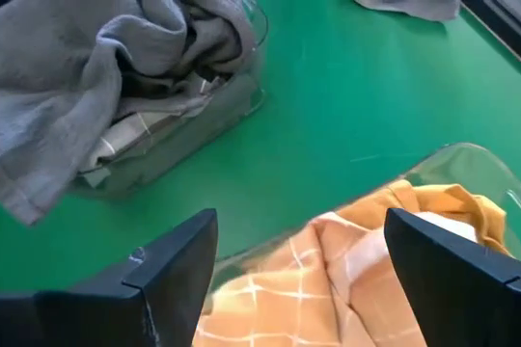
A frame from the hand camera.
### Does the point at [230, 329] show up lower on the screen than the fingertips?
yes

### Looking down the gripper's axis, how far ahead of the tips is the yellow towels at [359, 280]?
3 inches

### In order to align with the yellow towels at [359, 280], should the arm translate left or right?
right

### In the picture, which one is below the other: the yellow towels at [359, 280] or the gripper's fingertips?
the yellow towels at [359, 280]

